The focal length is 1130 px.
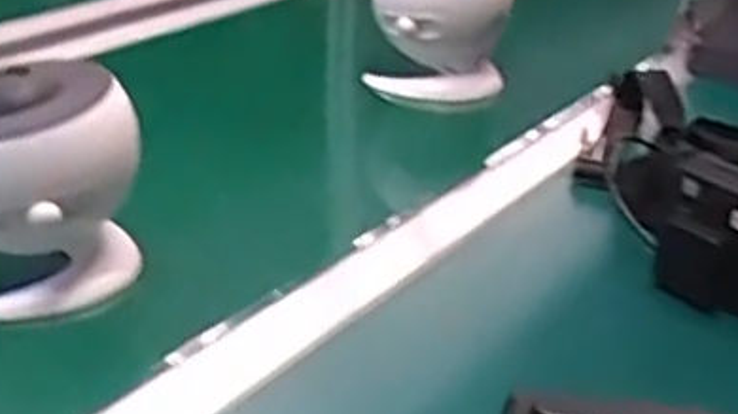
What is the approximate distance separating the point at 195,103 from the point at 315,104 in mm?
162

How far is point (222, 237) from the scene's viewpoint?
5.687 feet

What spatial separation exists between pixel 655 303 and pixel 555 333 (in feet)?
0.205

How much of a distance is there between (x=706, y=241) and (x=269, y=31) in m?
0.910

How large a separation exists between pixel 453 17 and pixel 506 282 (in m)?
0.314

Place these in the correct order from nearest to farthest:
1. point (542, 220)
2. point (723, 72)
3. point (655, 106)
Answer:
point (542, 220)
point (655, 106)
point (723, 72)

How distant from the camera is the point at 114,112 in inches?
23.88

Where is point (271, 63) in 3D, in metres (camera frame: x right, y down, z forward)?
(-0.128, -0.189, 1.492)

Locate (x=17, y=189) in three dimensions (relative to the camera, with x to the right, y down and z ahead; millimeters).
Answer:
(-176, -9, 574)

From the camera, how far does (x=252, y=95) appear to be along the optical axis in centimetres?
153.4

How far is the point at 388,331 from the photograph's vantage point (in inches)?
23.23

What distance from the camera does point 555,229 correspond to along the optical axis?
2.365ft

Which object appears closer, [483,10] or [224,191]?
[483,10]

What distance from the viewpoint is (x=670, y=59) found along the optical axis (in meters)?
1.025

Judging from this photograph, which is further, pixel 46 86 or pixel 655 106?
pixel 655 106

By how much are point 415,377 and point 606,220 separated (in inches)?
8.49

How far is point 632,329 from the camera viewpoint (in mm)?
627

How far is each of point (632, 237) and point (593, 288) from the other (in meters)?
0.060

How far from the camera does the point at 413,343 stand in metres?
0.596

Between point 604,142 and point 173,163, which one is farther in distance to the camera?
point 173,163

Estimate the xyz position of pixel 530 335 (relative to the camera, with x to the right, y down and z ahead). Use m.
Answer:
(0.090, 0.071, 0.626)

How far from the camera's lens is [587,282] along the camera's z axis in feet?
2.202

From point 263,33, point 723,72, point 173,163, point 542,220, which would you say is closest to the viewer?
point 542,220
